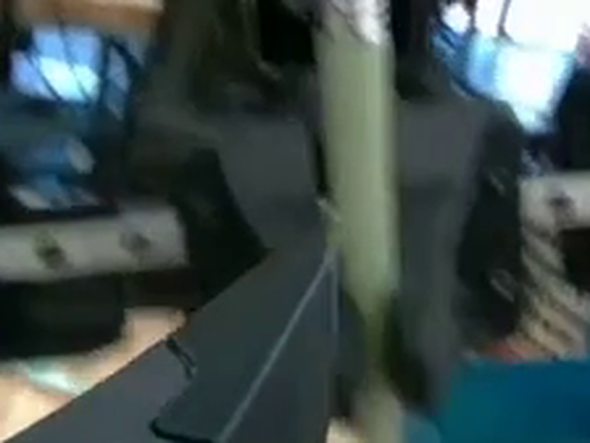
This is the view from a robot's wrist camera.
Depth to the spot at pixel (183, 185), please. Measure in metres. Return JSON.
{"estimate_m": 0.190}
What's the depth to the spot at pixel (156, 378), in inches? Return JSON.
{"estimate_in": 2.8}
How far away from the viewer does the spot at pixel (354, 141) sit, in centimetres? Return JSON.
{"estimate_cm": 13.0}
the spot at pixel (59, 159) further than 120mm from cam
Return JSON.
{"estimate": true}
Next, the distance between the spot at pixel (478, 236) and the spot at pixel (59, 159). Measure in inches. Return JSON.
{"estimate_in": 3.9}
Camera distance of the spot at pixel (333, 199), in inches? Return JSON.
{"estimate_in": 5.4}
